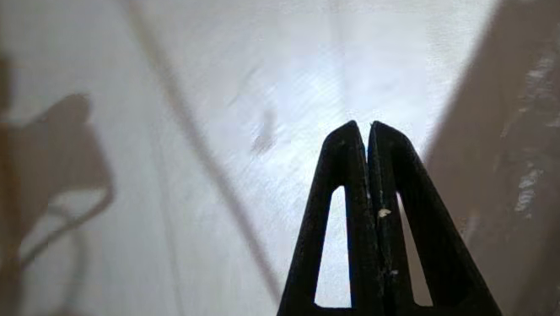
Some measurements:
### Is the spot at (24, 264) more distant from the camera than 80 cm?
no

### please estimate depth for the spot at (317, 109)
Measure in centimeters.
Maybe 58.8 cm.

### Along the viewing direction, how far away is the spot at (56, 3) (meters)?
Around 0.532 m.

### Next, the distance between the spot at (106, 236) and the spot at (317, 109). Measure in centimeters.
Just about 25.1 cm.

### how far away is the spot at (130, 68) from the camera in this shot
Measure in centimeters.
Estimated at 54.9 cm.

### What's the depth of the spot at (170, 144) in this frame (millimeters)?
Somewhere near 561 mm.

